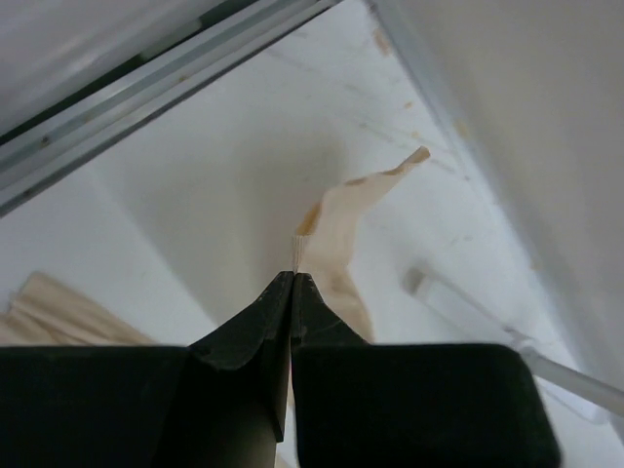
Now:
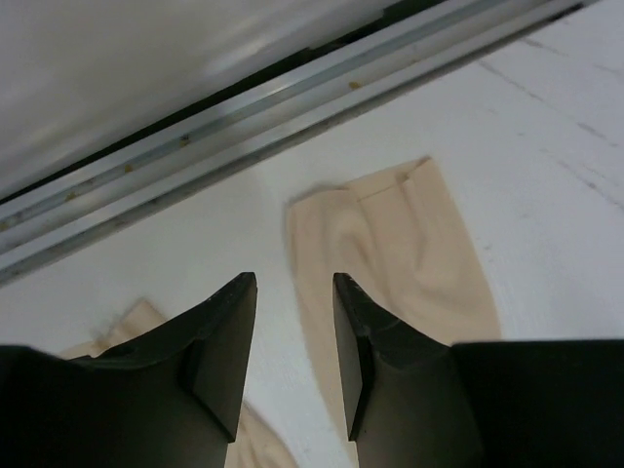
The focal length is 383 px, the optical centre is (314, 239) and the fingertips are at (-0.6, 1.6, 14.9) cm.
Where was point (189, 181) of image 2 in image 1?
[53, 173]
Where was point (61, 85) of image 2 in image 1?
out of view
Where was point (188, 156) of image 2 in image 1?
[48, 154]
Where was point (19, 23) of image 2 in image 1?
out of view
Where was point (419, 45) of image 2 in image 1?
[227, 43]
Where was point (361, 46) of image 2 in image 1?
[182, 49]
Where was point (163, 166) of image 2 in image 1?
[27, 166]
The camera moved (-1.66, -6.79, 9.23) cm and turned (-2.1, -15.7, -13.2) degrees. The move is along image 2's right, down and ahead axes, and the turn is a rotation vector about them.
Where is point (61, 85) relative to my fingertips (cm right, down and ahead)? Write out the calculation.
Match in image 1: out of view, so can't triangulate
Estimated depth ~ 26.4 cm
Right of the camera ~ -17.7 cm
Down from the camera ~ -10.8 cm
Offset = (right, down, depth) - fingertips = (-17.7, -10.8, 26.4) - (-0.6, 1.6, 14.9) = (-17.1, -12.4, 11.5) cm
Would closing now pinch that exact spot? no
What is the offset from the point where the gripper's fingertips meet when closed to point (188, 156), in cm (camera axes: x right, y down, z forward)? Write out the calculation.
Match in image 1: (48, 154)
Lens distortion: small
With the camera's turn undone = (48, 154) rotated by (2.1, 15.7, 13.2) degrees = (202, 110)
Disparity in y = 110 - 156 = -46 px
Pixels from centre = 110 - 239 = -129 px
Depth = (focal length * move down - pixels from centre * move ahead) / disparity = (383 * (-6.79) - (-129) * 9.23) / (-46) = (-2600.57 - (-1190.67)) / (-46) = -1409.9 / (-46) = 30.7 cm
Right of the camera = (x - centre x) * depth / focal length = (188 - 314) * 30.7 / 383 = -10.1 cm
Down from the camera = (y - centre y) * depth / focal length = (156 - 239) * 30.7 / 383 = -6.7 cm
Offset = (right, down, depth) - fingertips = (-10.1, -6.7, 30.7) - (-0.6, 1.6, 14.9) = (-9.5, -8.3, 15.8) cm
Would closing now pinch that exact spot? no
